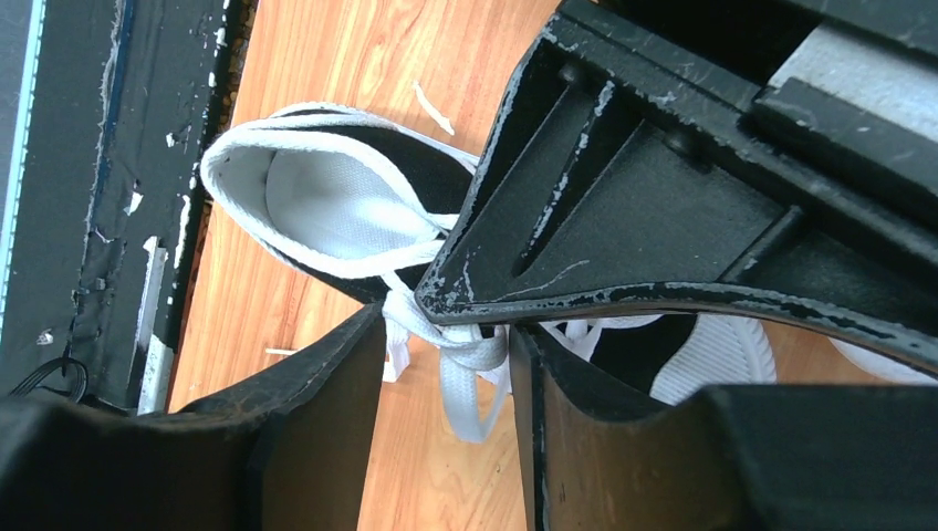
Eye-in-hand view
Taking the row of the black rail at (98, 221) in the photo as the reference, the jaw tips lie below it.
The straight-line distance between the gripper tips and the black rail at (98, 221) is 256 mm.
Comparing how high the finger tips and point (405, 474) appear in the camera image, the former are higher.
